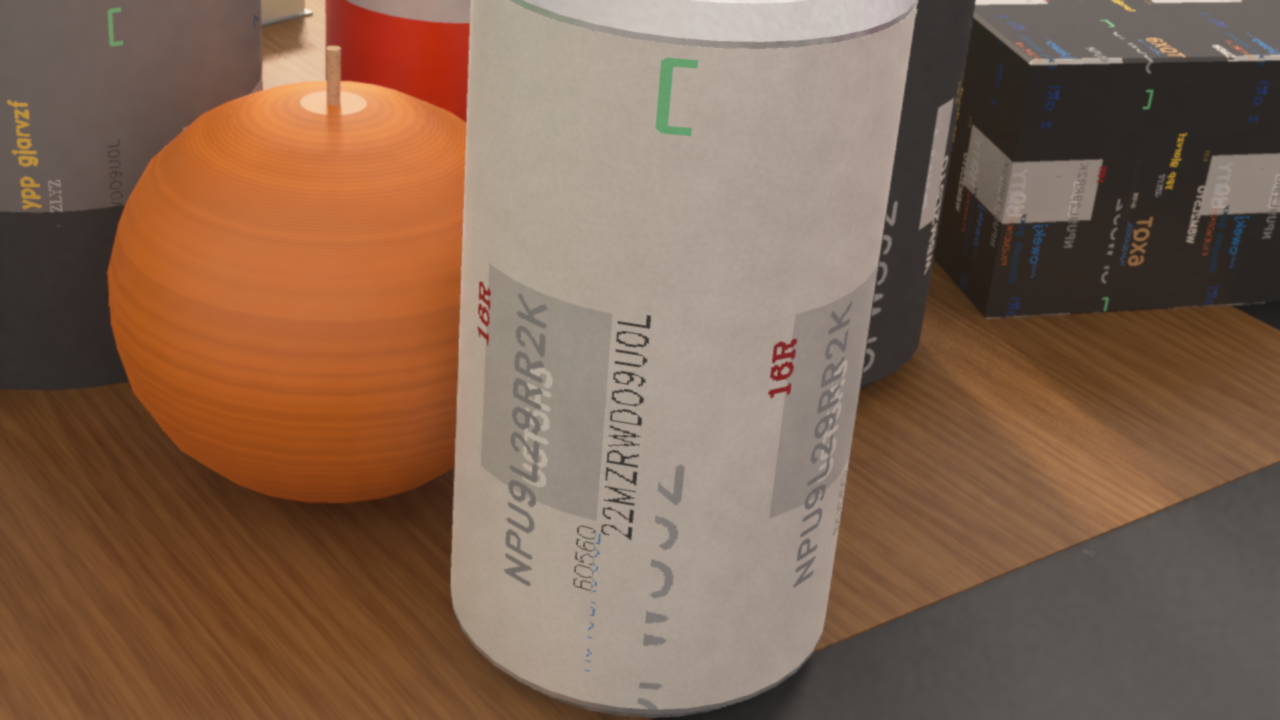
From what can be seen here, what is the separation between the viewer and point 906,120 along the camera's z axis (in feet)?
1.250

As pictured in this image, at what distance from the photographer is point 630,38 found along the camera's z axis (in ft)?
0.845

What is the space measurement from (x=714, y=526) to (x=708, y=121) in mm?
67

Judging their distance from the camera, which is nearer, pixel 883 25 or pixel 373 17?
pixel 883 25

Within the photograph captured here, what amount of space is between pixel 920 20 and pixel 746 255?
117 mm

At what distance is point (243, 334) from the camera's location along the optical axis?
0.322m

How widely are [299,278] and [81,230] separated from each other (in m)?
0.080

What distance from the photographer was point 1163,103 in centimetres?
43.7

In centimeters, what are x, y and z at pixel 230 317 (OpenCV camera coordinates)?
(-6.9, -0.7, 32.2)

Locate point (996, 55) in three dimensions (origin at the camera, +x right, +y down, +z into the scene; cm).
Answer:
(8.2, -7.0, 44.0)

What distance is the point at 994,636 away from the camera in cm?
34.4

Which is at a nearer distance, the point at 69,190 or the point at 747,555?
the point at 747,555

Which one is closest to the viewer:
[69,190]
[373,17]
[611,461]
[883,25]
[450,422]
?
[883,25]

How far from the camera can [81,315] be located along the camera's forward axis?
387 mm

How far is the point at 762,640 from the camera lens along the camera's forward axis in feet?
1.021

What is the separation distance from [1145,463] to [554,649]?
153mm

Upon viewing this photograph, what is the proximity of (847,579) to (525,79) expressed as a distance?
130 millimetres

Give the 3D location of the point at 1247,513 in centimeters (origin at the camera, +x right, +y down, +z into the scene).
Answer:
(12.3, 3.1, 38.8)

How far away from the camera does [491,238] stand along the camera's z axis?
287mm

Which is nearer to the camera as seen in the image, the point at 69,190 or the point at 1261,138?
the point at 69,190

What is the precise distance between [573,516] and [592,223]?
0.049 m

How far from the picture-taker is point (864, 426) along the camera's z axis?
1.332ft

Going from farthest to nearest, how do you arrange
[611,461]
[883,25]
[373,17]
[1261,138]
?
[1261,138], [373,17], [611,461], [883,25]
